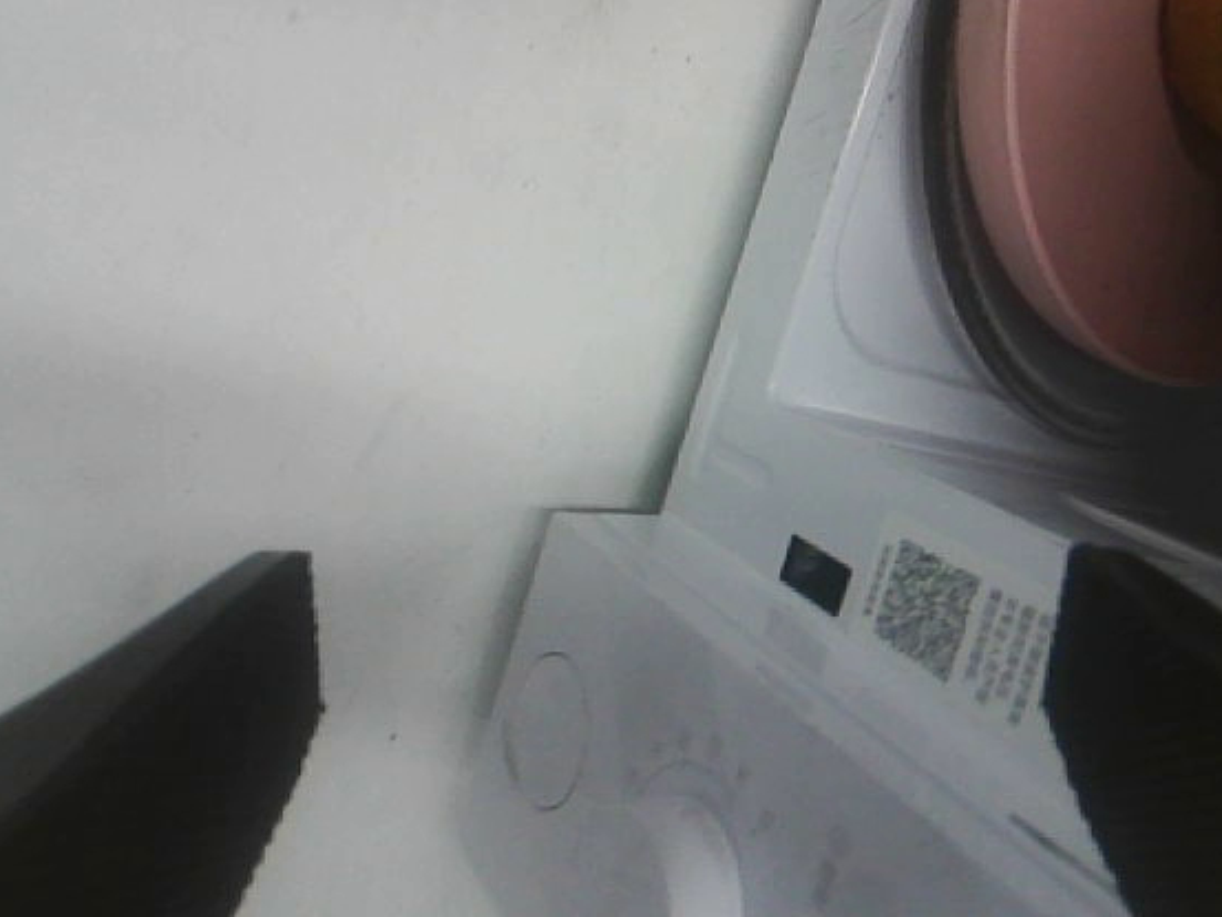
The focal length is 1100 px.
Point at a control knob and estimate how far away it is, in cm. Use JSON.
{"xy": [697, 865], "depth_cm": 21.4}
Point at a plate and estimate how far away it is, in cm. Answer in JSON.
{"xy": [1086, 124], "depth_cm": 30.7}
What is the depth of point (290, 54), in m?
0.25
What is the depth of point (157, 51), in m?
0.24
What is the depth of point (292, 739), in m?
0.11
